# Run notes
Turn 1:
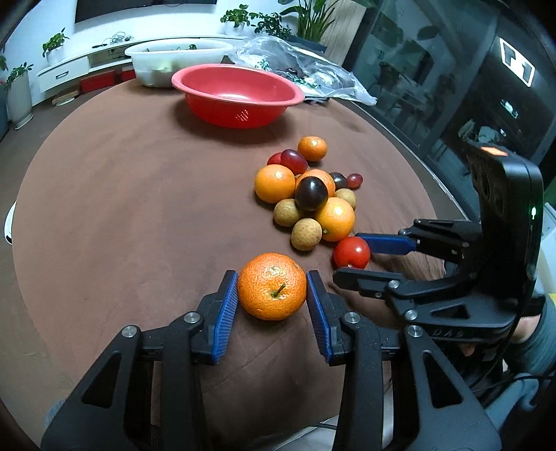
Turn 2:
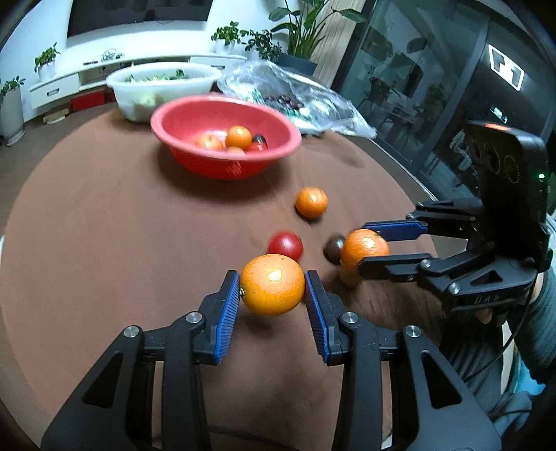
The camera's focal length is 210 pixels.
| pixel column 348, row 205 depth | 11.4in |
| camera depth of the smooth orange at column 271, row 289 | 4.3in |
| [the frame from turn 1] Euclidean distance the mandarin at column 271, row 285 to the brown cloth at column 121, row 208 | 6.0in |
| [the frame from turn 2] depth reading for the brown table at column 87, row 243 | 5.8in |
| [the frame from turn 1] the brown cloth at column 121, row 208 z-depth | 6.2in |
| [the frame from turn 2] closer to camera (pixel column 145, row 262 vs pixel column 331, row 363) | pixel column 331, row 363 |
